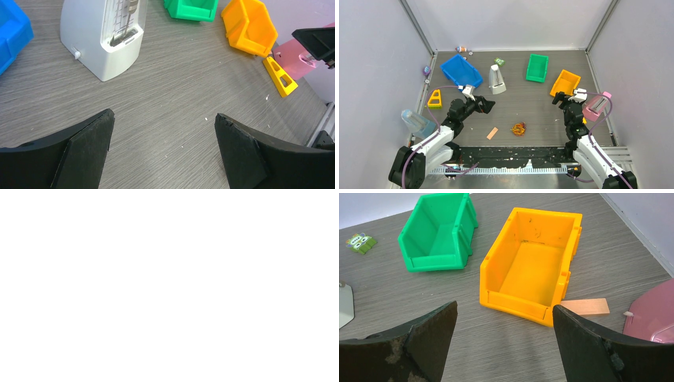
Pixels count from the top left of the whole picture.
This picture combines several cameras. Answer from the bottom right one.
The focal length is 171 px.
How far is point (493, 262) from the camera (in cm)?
26.6
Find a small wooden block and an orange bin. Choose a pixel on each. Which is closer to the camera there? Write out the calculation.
Small wooden block: at (586, 306), depth ≈ 26.1 cm
Orange bin: at (532, 264), depth ≈ 33.0 cm
Depths: 26.1 < 33.0
Answer: small wooden block
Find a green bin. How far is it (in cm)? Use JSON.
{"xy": [438, 236], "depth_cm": 42.1}
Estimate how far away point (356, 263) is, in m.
0.43
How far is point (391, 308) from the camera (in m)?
0.34
